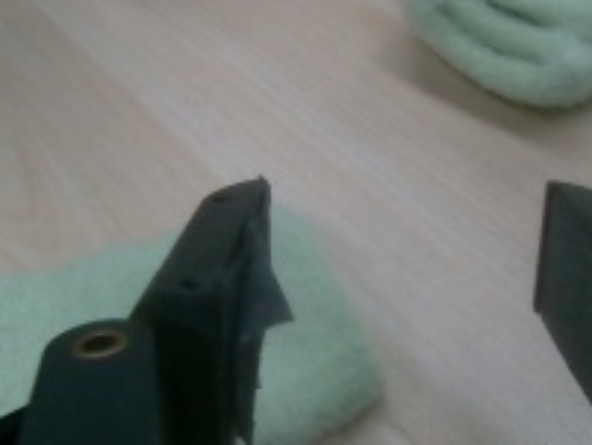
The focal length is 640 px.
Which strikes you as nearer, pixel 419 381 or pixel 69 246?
pixel 419 381

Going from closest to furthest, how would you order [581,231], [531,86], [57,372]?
[57,372] → [581,231] → [531,86]

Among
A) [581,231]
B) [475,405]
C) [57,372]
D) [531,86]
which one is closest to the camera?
[57,372]

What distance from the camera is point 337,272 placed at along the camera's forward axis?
0.543 ft

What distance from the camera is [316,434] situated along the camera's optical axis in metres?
0.146

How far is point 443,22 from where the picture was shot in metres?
0.179

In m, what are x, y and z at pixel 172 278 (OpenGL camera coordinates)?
(-0.014, -0.006, -0.076)

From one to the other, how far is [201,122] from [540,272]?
122 millimetres

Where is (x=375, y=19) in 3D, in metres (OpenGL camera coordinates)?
(0.027, 0.068, -0.210)

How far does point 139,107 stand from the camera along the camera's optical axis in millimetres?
205

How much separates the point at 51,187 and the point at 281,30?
8.8 centimetres

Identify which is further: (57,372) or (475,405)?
(475,405)

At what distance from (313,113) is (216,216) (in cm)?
10.7

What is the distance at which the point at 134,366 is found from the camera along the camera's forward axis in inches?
2.58

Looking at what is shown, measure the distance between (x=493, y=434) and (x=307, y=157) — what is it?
89 millimetres

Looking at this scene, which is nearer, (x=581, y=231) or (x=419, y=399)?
(x=581, y=231)

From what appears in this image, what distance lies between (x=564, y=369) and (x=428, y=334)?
0.032 metres

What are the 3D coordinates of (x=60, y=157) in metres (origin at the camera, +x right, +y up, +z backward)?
(-0.071, 0.020, -0.200)

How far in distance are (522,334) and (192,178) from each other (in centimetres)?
10.0

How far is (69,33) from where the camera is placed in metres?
0.228

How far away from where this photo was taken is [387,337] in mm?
154

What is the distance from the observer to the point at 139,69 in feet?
0.702

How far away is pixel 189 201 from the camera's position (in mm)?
184
